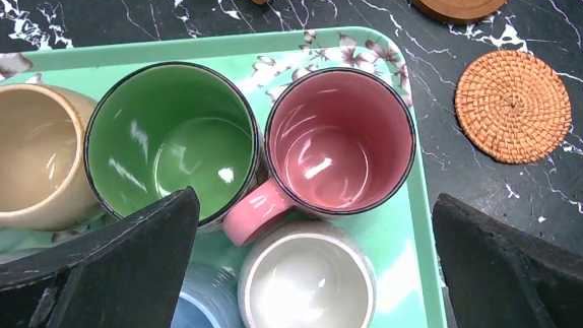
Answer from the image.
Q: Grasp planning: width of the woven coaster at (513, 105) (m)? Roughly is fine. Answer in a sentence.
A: To grasp the woven coaster at (513, 105), the gripper must open about 0.11m.
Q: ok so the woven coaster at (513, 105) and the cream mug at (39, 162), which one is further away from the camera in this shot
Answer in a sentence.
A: Between the cream mug at (39, 162) and the woven coaster at (513, 105), the one that lies farther from the camera is the woven coaster.
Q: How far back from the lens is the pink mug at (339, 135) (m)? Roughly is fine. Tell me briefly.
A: The pink mug at (339, 135) is at a depth of 0.34m.
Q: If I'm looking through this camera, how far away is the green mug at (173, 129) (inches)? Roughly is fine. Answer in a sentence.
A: Seen from the camera, the green mug at (173, 129) lies at a depth of 13in.
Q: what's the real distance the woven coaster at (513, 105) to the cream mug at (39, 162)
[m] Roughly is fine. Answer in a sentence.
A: The real-world distance between the woven coaster at (513, 105) and the cream mug at (39, 162) is approximately 0.40m.
